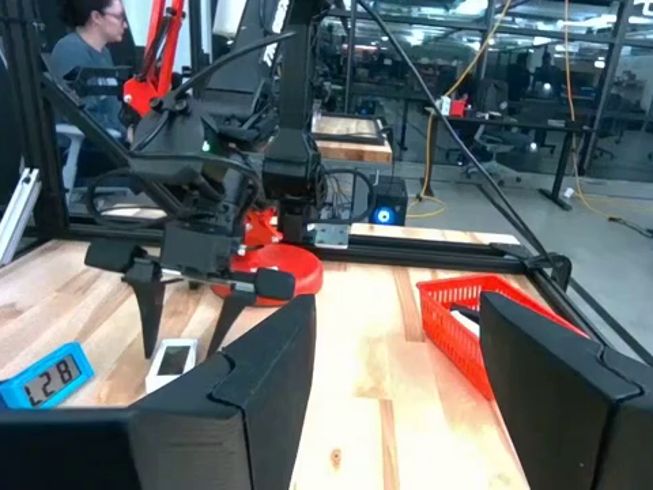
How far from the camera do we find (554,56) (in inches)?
153.51

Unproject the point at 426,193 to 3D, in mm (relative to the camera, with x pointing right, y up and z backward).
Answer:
(910, 464, -3972)

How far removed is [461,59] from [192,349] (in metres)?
4.19

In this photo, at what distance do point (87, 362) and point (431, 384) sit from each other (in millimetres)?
311

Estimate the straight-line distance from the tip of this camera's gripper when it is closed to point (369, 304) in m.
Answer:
0.46

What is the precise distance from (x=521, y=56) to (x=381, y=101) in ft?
4.44

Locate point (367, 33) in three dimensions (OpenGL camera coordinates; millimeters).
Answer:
(374, 1890, -3924)

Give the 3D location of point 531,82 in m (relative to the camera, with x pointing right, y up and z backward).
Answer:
(1.912, 1.520, -3.972)

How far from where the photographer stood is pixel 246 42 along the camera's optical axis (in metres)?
0.47

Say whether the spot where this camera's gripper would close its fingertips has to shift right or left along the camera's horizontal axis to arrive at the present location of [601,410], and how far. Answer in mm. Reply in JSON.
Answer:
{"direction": "right", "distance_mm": 18}

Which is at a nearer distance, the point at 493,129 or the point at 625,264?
the point at 625,264

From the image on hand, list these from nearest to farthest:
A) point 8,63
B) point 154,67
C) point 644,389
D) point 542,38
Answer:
point 644,389 < point 154,67 < point 8,63 < point 542,38

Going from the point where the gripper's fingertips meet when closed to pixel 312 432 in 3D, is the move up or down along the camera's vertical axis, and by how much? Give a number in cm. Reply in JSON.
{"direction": "down", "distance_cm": 13.4}

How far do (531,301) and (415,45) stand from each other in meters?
4.01

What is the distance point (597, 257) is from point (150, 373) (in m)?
3.35

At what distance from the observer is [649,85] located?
3.98 meters

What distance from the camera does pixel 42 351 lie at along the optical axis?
0.45 meters

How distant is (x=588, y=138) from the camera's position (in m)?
4.23

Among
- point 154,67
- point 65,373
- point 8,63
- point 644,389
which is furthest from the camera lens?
point 8,63

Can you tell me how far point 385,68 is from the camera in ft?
13.16

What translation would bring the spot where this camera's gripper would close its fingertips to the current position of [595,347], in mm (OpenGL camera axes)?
(25, 0, 37)

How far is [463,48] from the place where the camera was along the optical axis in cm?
394.1

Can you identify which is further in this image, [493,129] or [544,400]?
[493,129]

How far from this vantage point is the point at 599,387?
59mm

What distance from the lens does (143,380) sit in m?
0.41

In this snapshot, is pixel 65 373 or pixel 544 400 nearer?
pixel 544 400

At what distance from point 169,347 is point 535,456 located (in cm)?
40.7
